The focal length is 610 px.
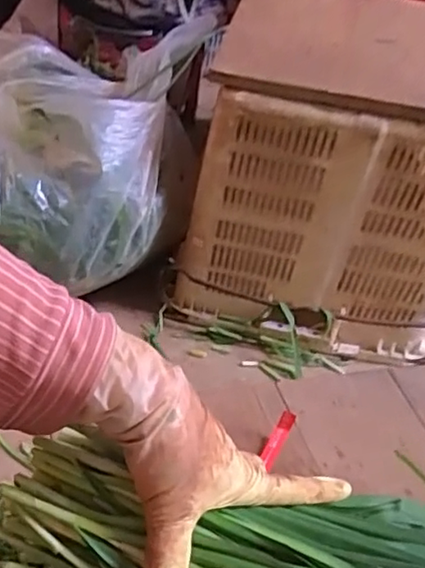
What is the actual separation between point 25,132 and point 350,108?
464 mm

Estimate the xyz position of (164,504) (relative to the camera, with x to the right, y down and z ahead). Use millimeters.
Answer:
(-24, 115, 301)

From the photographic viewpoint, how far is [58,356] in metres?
0.28

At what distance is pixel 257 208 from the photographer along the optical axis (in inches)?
38.87

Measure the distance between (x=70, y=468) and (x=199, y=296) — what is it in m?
0.77

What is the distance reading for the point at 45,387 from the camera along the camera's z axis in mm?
284

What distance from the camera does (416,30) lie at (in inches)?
40.03

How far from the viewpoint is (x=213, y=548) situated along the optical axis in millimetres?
317

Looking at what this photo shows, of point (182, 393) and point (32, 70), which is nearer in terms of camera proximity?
point (182, 393)

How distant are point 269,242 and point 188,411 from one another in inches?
28.24

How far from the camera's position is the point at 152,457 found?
30.0 centimetres

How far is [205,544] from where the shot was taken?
31.8 cm

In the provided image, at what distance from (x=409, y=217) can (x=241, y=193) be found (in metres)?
0.23

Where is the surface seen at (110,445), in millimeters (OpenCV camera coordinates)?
(-65, 103, 373)

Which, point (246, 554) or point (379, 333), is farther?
point (379, 333)

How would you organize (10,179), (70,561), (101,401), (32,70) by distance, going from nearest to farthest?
1. (101,401)
2. (70,561)
3. (10,179)
4. (32,70)

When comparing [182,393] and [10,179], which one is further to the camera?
[10,179]

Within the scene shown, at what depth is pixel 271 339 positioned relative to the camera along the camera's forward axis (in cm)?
106.8

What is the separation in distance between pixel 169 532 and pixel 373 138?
2.296 ft

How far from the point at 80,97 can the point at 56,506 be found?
78.5cm

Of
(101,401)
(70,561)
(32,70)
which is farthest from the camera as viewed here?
(32,70)

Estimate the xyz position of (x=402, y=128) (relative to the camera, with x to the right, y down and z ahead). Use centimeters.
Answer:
(22.7, -17.6, 88.1)

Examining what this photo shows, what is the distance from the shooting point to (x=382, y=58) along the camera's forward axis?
97.6 centimetres
